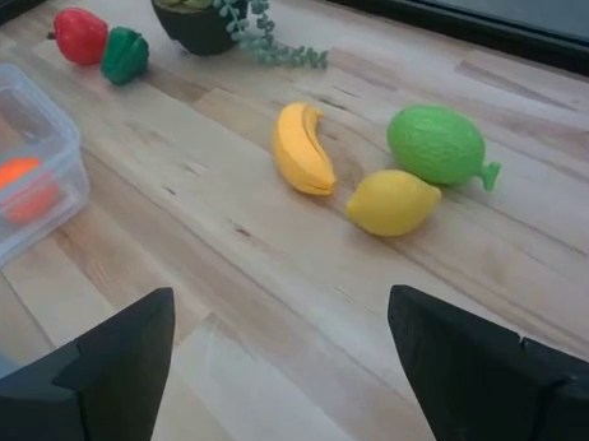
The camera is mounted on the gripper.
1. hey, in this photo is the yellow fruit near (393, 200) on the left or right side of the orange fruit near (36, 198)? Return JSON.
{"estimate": "right"}
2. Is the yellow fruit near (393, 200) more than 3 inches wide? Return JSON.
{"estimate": false}
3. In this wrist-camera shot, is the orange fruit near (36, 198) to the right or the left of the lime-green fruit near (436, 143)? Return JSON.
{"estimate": "left"}
